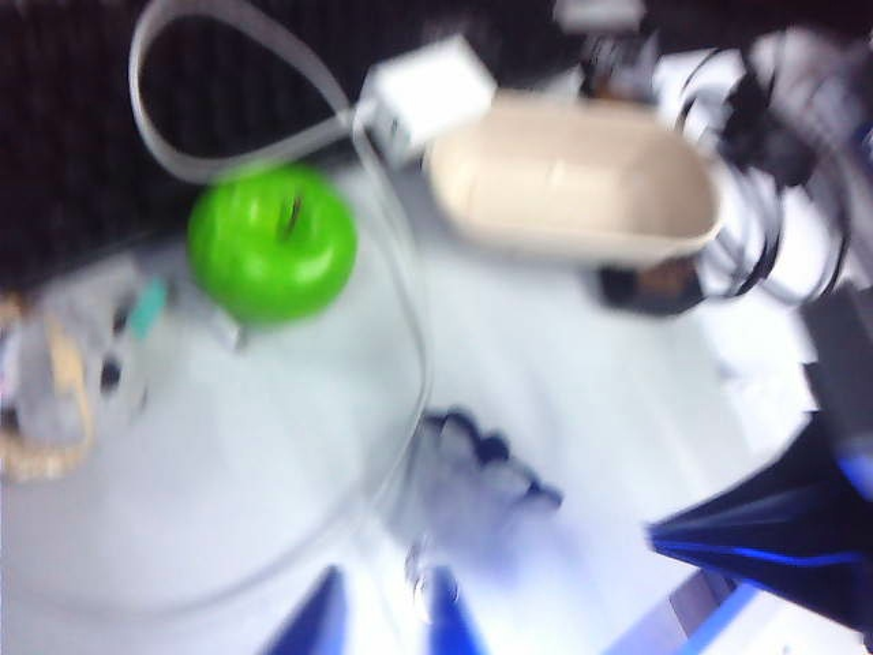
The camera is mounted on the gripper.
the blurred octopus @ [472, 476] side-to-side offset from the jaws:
right 2 centimeters
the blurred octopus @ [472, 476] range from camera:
36 centimeters
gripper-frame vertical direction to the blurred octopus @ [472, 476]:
down
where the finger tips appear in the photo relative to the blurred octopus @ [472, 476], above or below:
below
